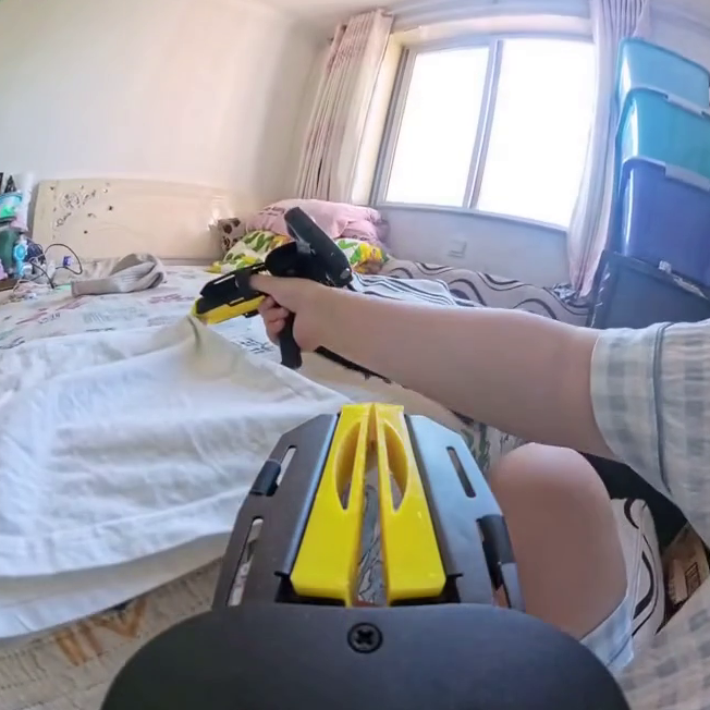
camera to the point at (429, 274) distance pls I'd say 1583 millimeters.
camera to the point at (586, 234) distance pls I'd say 1158 millimeters.
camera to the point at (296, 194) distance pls I'd say 2488 millimeters.
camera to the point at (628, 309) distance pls I'd say 736 millimeters.
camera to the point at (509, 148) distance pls I'd say 1629 millimeters.
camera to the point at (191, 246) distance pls I'd say 2278 millimeters.
